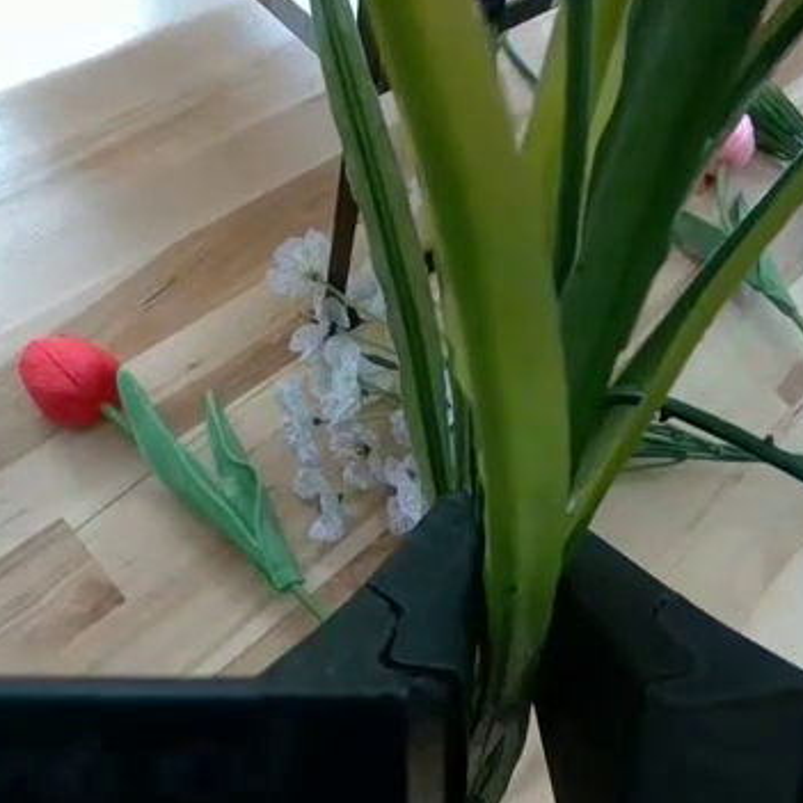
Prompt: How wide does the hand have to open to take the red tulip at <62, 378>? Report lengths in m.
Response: ~0.035 metres

